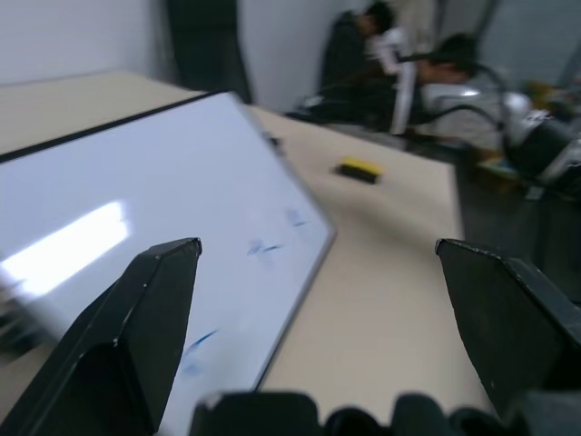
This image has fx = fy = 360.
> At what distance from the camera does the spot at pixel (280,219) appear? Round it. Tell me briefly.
37 centimeters from the camera.
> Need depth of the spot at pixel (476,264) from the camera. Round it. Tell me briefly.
Depth: 8 centimeters.
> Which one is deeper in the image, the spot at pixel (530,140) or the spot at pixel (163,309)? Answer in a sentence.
The spot at pixel (530,140) is the farther one.
